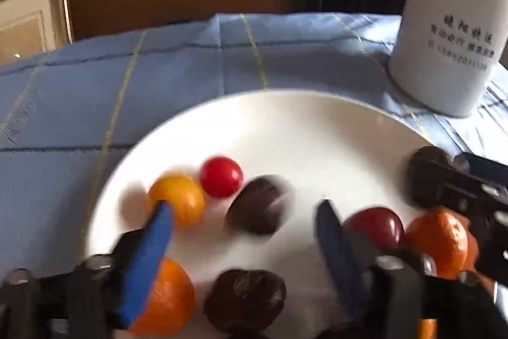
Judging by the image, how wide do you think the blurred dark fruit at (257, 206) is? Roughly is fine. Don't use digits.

three centimetres

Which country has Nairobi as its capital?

Kenya

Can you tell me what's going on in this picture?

Dark gripper fingers with blue pads reach over a white plate of small red, orange and dark fruits on a table with a blue cloth.

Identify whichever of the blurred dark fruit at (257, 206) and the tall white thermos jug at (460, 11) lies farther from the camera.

the tall white thermos jug

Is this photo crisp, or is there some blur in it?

Some motion blur

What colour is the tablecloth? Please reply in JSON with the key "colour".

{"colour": "blue"}

